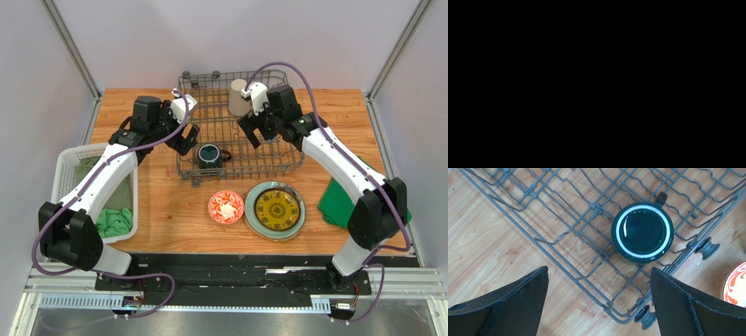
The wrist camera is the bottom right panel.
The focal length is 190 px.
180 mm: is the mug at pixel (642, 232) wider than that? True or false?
false
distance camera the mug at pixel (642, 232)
252 mm
